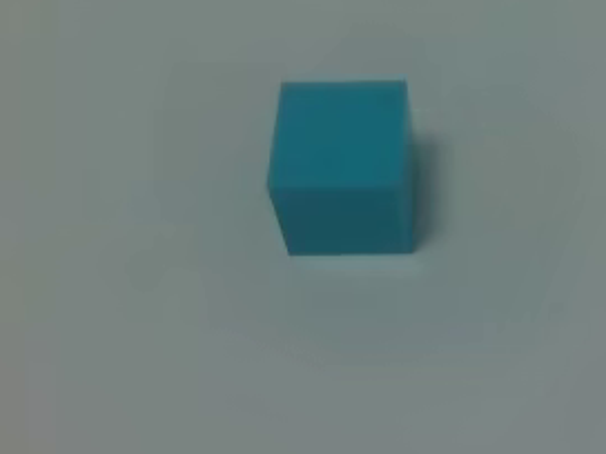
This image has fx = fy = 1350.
<question>Report the depth value at pixel (36, 119). No need to be exact.</question>
<answer>Approximately 492 millimetres.</answer>
<question>Depth estimate for pixel (460, 334), please. No need to be exact.</question>
<answer>I'd say 418 millimetres.</answer>
<question>Compare the depth of pixel (96, 397) and pixel (190, 38); which is closer to the camera?</question>
<answer>Looks like pixel (96, 397).</answer>
<question>Work out how far pixel (23, 21) is from the camera's viewpoint. No need to be exact.</question>
<answer>Roughly 522 millimetres from the viewpoint.</answer>
<question>Pixel (486, 176) — depth? No need to be exact.</question>
<answer>It's 451 millimetres away.</answer>
<question>quick q: pixel (36, 99) under 1000 millimetres from the cam?</question>
<answer>Yes</answer>
<question>In three-dimensional space, how far apart are pixel (36, 119) and pixel (23, 21)? No need to be exact.</question>
<answer>The distance is about 52 millimetres.</answer>
